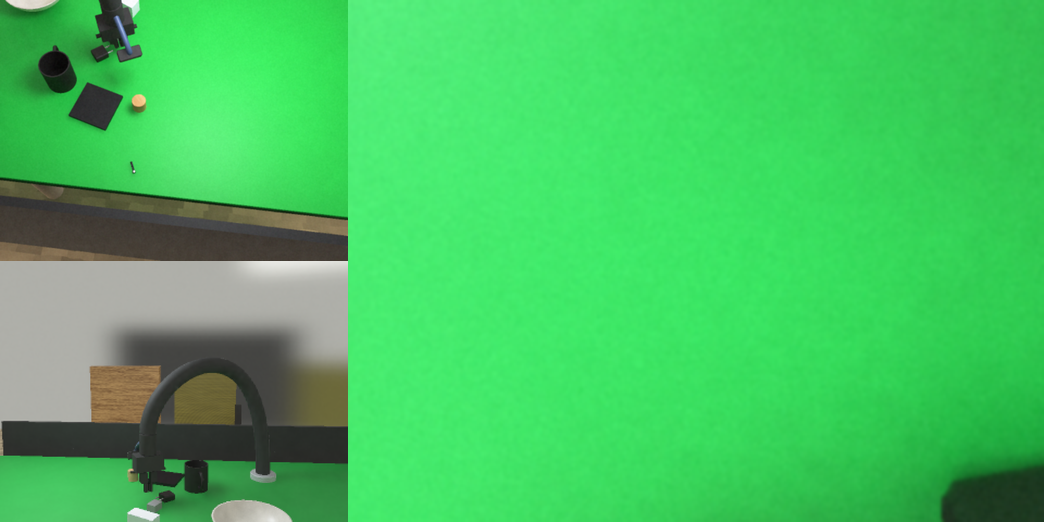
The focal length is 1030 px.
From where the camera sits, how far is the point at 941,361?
129 mm

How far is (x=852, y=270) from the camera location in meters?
0.123

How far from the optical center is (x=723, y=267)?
0.398 ft

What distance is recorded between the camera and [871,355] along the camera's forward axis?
12.8 centimetres

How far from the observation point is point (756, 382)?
5.06 inches
